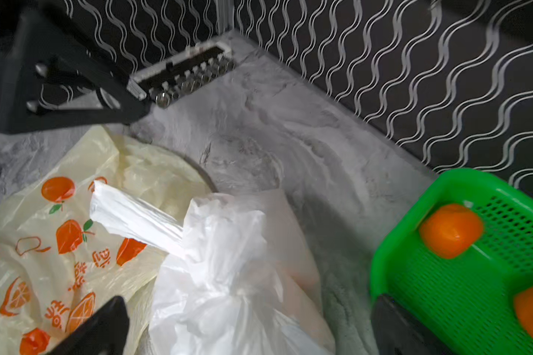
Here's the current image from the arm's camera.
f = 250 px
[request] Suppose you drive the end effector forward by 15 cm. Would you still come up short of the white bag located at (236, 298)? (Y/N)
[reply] N
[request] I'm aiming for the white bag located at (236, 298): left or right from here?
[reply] left
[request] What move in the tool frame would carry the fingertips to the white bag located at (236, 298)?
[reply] left: 1.4 cm / down: 7.3 cm / forward: 6.2 cm
